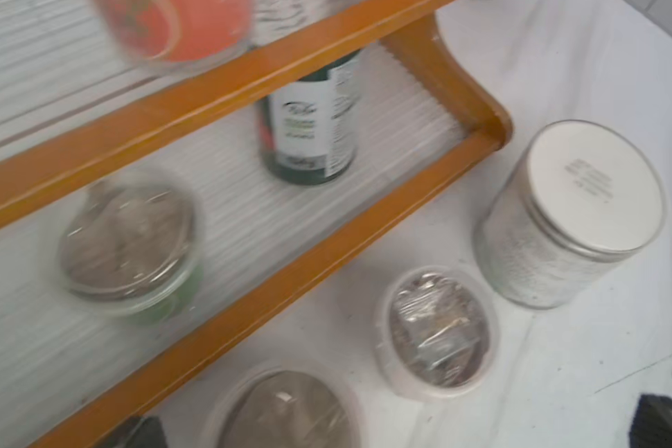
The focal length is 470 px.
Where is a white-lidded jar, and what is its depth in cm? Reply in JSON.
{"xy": [576, 212], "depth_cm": 25.3}
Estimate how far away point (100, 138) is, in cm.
16.5
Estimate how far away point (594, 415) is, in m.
0.299
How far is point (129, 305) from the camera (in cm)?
22.4
